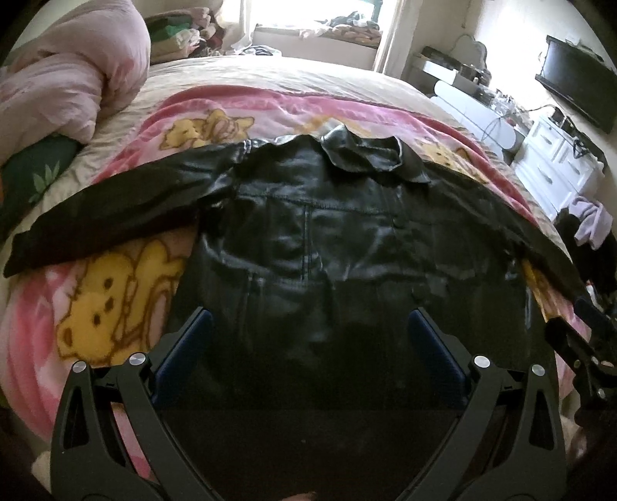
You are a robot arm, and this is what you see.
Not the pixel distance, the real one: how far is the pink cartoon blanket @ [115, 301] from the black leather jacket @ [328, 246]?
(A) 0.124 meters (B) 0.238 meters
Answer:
(B) 0.238 meters
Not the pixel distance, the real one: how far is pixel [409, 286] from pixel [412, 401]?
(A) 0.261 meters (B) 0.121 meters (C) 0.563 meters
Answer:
(B) 0.121 meters
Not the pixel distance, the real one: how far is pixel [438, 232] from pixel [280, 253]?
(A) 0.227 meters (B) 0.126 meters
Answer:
(A) 0.227 meters
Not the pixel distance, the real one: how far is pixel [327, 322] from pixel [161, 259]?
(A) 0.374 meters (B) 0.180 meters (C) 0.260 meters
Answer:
(B) 0.180 meters
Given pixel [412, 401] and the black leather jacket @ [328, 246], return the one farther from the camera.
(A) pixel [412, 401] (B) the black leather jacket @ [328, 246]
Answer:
(B) the black leather jacket @ [328, 246]
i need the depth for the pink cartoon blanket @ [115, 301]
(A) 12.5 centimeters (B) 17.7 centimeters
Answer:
(B) 17.7 centimeters
